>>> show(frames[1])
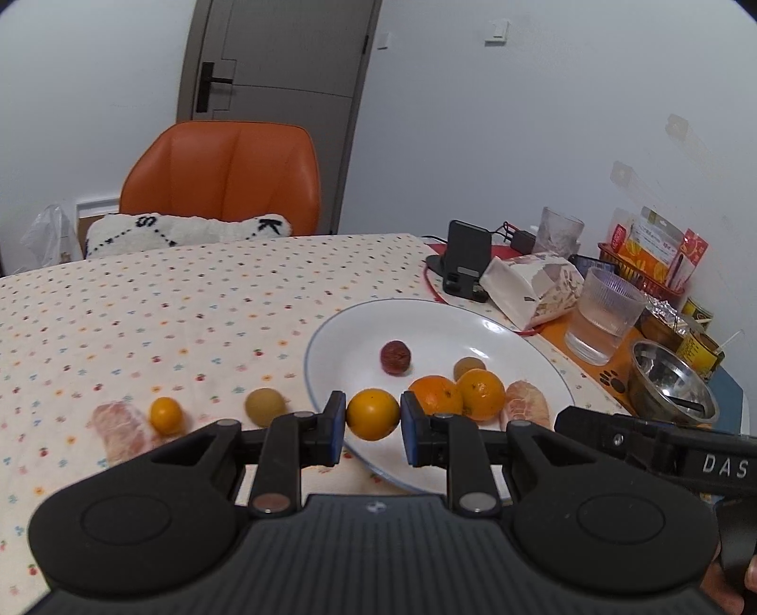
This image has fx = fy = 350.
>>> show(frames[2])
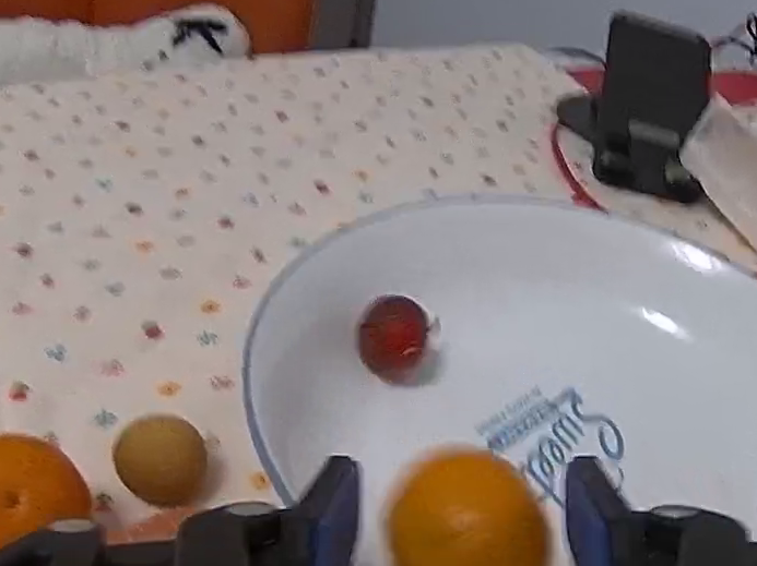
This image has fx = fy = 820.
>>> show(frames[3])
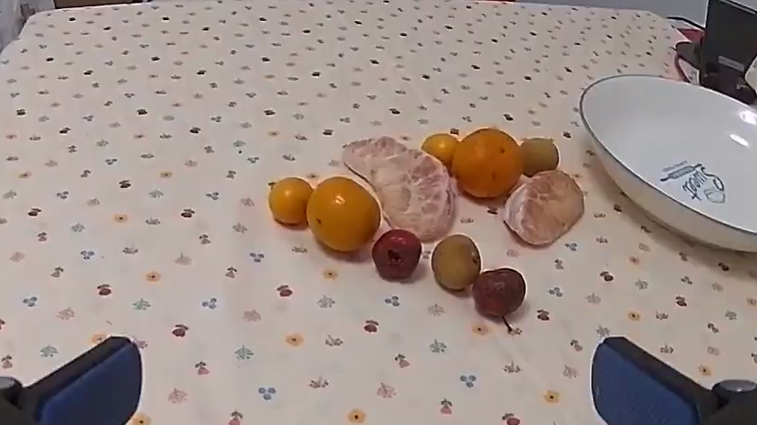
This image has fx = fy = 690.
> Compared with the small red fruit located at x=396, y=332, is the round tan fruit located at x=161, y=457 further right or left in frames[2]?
left
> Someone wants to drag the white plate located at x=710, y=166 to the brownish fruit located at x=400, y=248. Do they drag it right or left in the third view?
left
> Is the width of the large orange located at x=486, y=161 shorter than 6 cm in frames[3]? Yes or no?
yes
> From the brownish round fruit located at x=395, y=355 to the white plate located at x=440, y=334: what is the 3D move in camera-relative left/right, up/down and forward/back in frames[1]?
right 4.3 cm, up 1.4 cm and forward 4.5 cm
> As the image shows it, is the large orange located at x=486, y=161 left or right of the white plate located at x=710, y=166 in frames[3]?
left
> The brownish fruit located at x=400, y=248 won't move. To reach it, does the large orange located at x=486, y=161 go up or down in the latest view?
down
